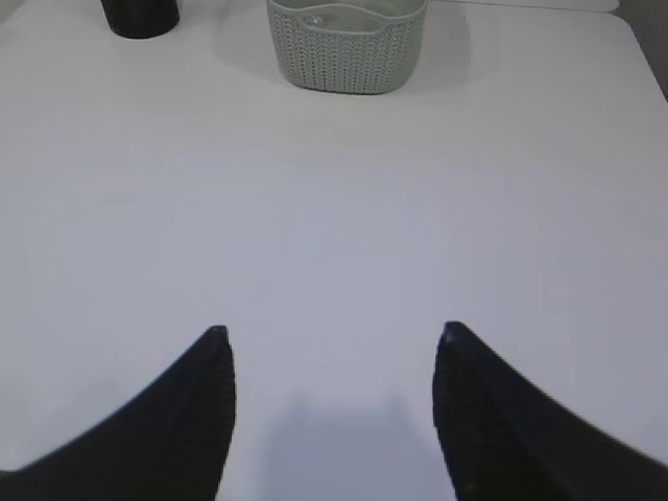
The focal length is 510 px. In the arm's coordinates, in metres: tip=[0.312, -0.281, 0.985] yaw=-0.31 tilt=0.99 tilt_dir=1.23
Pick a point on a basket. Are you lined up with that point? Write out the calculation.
Basket: at (344, 53)
Going straight down, the gripper lands at: (308, 471)
Error right in the picture ≈ 0.030 m
Error up in the picture ≈ 0.351 m
Picture right, in the arm's axes = (cos(yaw), sin(yaw)) = (cos(-0.31), sin(-0.31)) = (0.952, -0.305)
Picture up, in the arm's axes = (-sin(yaw), cos(yaw)) = (0.305, 0.952)
Move = error right × picture right + error up × picture up = 0.030 × (0.952, -0.305) + 0.351 × (0.305, 0.952) = (0.136, 0.325) m
New position = tip + move = (0.312, -0.281) + (0.136, 0.325) = (0.448, 0.044) m
Length of the move = √(0.136² + 0.325²) = 0.352 m
Lined up (within 0.02 m)? 0.352 ≥ 0.02, so no
